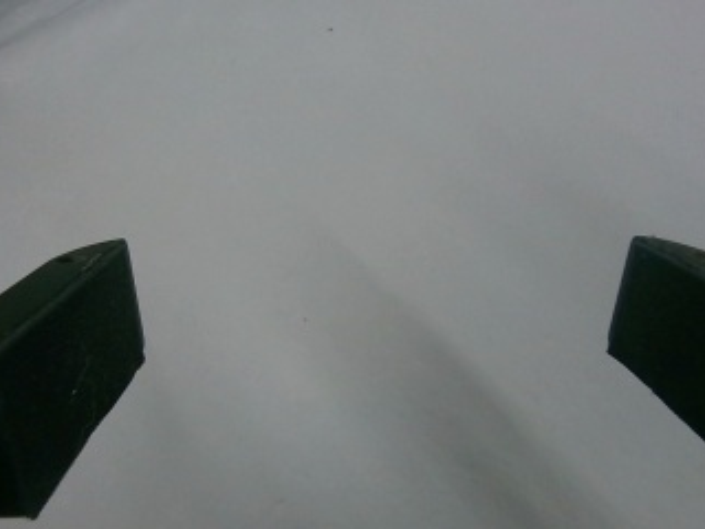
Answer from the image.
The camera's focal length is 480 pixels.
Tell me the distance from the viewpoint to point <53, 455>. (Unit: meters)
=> 0.064 m
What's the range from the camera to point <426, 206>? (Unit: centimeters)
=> 18.2 cm
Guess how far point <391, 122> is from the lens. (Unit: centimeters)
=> 20.1 cm
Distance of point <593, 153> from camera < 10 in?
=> yes
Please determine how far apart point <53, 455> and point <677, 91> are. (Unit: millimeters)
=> 237 mm
